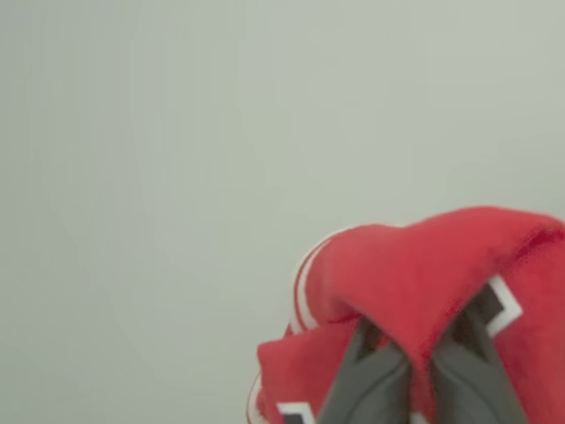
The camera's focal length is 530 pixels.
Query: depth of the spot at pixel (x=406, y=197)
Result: Its depth is about 66.7 cm.
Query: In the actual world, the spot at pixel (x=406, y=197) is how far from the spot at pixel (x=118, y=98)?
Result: Best guess: 33.7 cm.
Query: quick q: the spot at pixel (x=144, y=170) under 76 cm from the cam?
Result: Yes.
